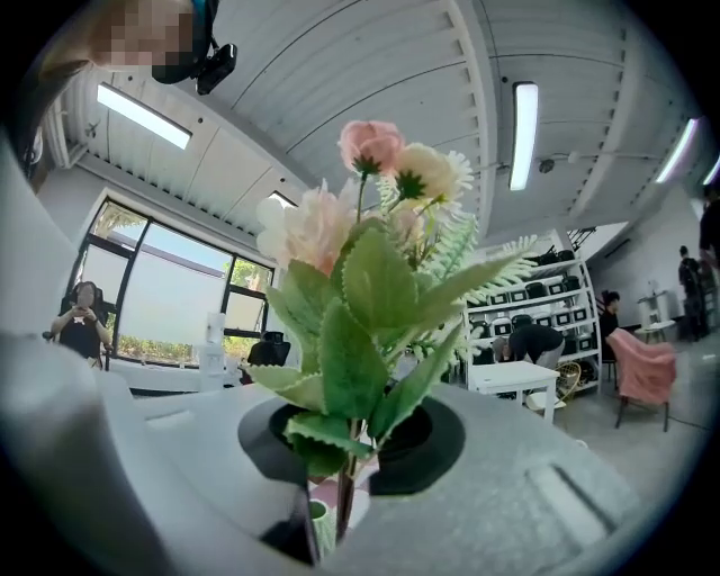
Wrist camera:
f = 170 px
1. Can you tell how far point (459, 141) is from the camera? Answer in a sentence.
Measured from the camera, point (459, 141) is 1.26 m away.
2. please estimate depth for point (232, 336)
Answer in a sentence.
The photo places point (232, 336) at a depth of 2.71 m.
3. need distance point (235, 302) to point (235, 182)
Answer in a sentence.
The distance from point (235, 302) to point (235, 182) is 2.14 m.
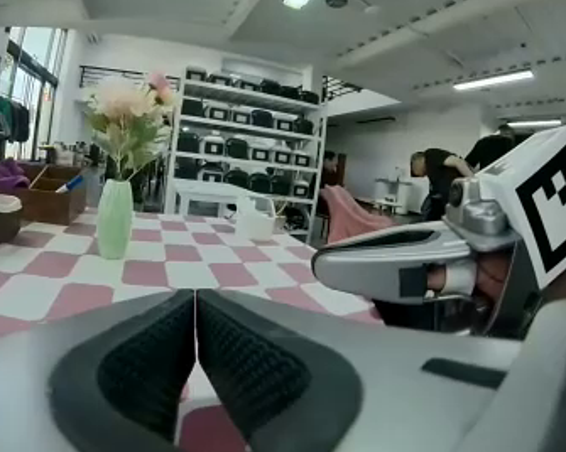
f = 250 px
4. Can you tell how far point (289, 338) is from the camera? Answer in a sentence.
Measured from the camera, point (289, 338) is 0.08 m away.
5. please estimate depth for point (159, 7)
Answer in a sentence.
The photo places point (159, 7) at a depth of 2.10 m.
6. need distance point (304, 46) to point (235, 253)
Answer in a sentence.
The distance from point (304, 46) to point (235, 253) is 3.88 m.
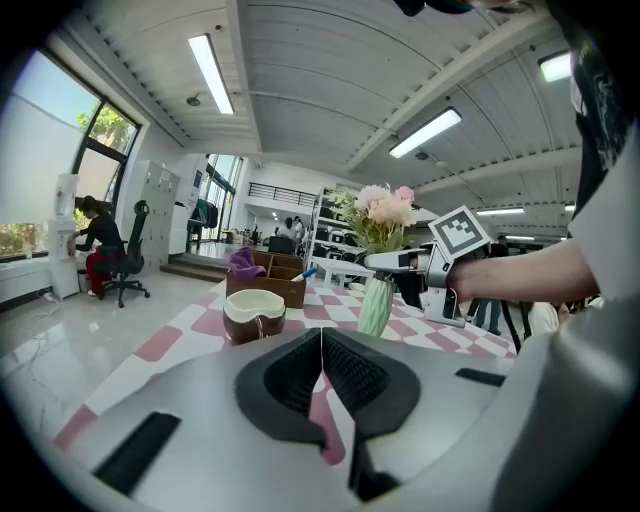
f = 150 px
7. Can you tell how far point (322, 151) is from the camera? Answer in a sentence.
Measured from the camera, point (322, 151) is 2.75 m away.
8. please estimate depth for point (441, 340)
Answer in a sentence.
The photo places point (441, 340) at a depth of 0.27 m.
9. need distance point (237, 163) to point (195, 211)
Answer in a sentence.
The distance from point (237, 163) to point (195, 211) is 2.32 m.
